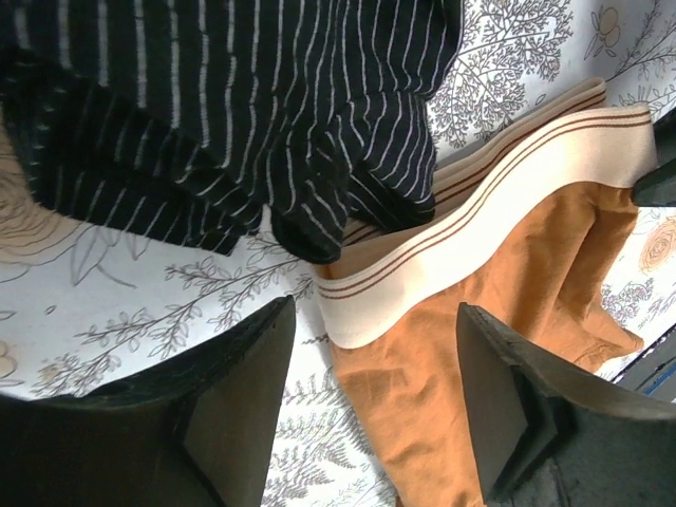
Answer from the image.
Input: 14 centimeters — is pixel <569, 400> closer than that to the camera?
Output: Yes
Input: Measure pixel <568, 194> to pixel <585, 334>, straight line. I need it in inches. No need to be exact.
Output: Roughly 4 inches in a straight line.
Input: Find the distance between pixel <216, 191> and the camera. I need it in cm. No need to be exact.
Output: I'd say 10 centimeters.
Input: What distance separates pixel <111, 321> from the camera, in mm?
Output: Depth: 147 millimeters.
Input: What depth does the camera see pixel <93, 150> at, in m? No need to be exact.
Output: It's 0.12 meters away.
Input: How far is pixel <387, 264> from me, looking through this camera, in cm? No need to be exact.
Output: Maybe 15 centimeters.
